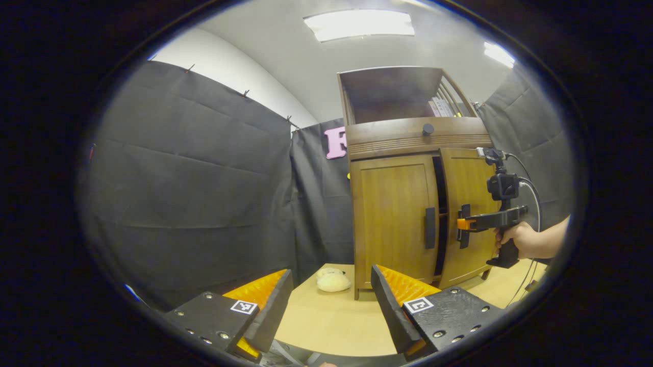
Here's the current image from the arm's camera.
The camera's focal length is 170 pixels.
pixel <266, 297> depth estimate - 77mm
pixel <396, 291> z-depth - 82mm
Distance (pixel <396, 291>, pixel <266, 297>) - 87mm
